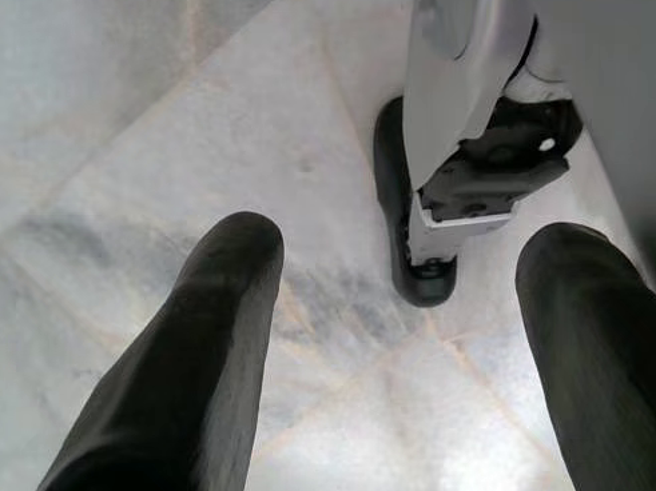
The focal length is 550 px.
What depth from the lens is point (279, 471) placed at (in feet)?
1.905

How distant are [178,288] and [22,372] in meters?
0.586

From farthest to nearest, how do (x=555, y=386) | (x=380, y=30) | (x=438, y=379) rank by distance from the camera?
(x=438, y=379) → (x=380, y=30) → (x=555, y=386)

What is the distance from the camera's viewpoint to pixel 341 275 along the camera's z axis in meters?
0.543

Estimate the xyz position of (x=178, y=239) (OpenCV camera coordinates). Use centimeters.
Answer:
(-14.7, -0.6, 54.2)

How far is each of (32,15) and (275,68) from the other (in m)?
0.224

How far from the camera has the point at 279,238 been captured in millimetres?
105

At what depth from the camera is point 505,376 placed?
0.558 meters

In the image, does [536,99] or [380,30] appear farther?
[380,30]

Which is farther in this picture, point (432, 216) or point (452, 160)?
point (432, 216)

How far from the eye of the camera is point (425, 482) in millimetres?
580

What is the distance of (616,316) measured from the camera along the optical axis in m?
0.070

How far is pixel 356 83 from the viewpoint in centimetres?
50.7

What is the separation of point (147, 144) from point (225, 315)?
1.614 feet

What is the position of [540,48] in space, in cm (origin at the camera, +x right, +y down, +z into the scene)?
(6.6, -6.2, 16.4)

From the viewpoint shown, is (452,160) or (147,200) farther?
(147,200)

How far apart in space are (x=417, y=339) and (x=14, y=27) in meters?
0.482

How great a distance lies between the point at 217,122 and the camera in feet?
1.700

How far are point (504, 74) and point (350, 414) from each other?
1.507 ft

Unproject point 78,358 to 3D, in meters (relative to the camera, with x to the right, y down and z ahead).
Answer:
(-0.254, 0.115, 0.568)

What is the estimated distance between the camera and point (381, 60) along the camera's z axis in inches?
19.77

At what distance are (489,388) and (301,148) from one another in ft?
1.028

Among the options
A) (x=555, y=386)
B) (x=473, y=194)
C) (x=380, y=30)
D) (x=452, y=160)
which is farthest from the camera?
(x=380, y=30)
